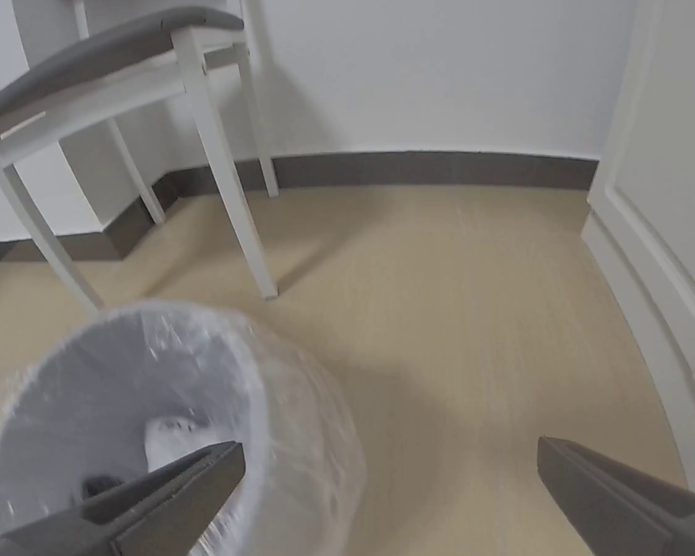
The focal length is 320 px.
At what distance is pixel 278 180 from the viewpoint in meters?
0.837

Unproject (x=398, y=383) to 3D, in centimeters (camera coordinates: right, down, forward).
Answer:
(6.6, 14.1, 41.0)

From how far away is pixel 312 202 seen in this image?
0.782 meters

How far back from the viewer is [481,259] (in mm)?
562

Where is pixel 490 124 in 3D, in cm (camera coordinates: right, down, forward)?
(32.2, -35.9, 65.3)

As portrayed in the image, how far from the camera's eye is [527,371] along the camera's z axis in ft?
1.272

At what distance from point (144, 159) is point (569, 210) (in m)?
1.086

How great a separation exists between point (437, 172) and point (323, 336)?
51.6cm

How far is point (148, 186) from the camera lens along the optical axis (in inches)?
30.07

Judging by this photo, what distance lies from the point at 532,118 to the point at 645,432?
66.9 cm

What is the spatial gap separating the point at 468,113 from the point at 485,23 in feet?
0.665

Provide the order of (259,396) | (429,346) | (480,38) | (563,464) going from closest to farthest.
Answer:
(563,464) < (259,396) < (429,346) < (480,38)

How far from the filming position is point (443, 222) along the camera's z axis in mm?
658

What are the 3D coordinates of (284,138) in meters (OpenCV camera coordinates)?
(-0.161, -0.345, 0.759)

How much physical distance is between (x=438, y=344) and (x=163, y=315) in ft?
1.167

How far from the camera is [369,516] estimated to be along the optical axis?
0.971 ft

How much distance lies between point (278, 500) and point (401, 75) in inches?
29.25

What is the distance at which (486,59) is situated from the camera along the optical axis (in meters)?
0.557

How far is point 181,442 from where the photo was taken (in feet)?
0.823

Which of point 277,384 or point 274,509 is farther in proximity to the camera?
point 277,384

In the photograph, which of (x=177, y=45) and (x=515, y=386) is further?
(x=515, y=386)

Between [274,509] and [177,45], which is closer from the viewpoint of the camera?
[274,509]

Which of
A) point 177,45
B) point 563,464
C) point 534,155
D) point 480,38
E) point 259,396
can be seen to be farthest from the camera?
point 534,155
